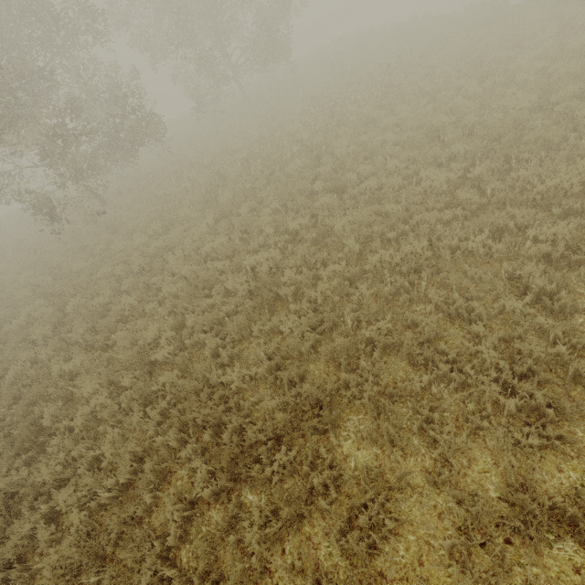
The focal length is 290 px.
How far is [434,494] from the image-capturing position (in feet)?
11.6

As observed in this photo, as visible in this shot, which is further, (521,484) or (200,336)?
(200,336)

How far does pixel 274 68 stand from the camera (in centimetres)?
2338

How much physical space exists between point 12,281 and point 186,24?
701 inches

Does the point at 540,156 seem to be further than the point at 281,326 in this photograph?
Yes

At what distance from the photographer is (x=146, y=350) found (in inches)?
290

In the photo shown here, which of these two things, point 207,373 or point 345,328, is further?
point 207,373

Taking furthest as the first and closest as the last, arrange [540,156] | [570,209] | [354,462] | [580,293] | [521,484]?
[540,156] → [570,209] → [580,293] → [354,462] → [521,484]

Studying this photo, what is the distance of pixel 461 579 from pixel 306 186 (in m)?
9.07

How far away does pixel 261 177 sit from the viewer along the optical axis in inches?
437

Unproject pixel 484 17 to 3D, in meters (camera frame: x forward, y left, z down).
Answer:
(15.21, -10.01, -14.28)

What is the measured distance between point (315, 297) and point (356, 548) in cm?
379

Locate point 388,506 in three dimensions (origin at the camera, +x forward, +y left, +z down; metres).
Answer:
(3.62, -1.19, 2.65)

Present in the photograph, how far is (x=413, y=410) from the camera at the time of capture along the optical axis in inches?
164

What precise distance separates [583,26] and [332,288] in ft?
47.8

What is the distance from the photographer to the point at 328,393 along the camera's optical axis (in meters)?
4.65

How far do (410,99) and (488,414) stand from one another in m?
12.0

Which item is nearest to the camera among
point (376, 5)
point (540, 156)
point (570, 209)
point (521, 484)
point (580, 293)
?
point (521, 484)

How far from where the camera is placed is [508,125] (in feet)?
23.8

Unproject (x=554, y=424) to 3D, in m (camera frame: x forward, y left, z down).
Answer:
(3.57, -3.20, 1.61)

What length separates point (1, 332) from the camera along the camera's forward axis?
1046 centimetres

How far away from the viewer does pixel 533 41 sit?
35.1 feet

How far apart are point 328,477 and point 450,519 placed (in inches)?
56.3
